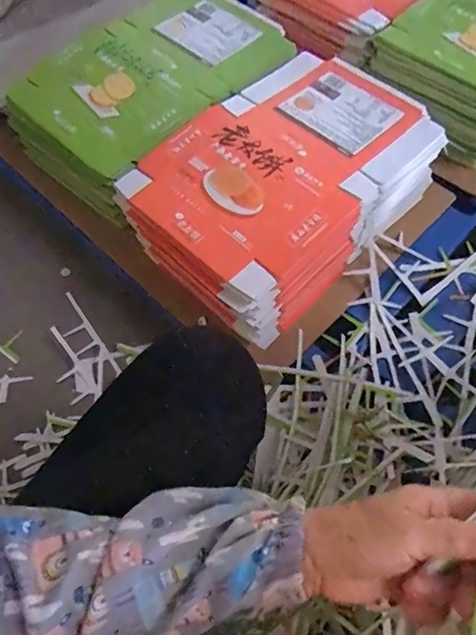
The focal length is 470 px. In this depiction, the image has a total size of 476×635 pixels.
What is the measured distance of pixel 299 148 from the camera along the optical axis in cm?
70.9

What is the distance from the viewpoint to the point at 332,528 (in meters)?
0.300

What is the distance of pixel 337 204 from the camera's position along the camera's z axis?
659 millimetres

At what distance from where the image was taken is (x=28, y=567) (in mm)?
279

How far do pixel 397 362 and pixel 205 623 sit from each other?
0.537 meters

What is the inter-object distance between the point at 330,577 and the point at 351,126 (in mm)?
649

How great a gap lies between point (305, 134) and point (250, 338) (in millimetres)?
326

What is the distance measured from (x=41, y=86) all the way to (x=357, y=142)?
1.954 feet

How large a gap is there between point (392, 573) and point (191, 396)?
22.8 cm

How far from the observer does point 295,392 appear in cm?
65.3

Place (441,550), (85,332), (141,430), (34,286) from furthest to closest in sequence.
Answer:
(34,286), (85,332), (141,430), (441,550)

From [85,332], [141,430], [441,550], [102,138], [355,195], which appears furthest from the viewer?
[85,332]

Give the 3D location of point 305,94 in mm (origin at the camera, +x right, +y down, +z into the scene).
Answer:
(113, -371, 782)

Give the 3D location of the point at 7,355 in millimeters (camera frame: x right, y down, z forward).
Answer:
(-468, 77, 960)

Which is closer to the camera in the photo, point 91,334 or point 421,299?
point 421,299

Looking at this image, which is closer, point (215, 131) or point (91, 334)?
point (215, 131)

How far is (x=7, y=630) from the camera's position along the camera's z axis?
276 millimetres

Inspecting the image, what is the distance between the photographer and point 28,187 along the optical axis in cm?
101.6

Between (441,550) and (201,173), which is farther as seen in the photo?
(201,173)

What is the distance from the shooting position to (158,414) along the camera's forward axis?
0.448 meters

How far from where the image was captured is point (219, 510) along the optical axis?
312mm

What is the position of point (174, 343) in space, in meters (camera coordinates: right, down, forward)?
(-0.058, 0.024, 0.434)

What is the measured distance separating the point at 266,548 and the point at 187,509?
0.059 metres
